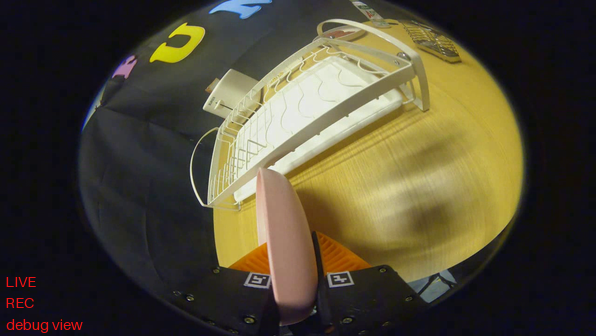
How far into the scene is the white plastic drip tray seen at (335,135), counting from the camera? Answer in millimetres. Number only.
190
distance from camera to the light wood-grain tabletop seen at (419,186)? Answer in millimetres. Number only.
112
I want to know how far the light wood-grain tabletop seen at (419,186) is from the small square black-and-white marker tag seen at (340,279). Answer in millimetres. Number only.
115
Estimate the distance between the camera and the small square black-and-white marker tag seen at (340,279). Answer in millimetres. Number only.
60
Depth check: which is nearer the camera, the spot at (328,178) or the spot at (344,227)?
spot at (344,227)
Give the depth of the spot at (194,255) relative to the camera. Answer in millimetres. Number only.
538
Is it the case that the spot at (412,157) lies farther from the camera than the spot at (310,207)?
nope
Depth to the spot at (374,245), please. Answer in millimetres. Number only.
123
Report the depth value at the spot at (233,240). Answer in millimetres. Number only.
313
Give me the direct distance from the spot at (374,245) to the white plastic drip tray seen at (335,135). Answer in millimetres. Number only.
156
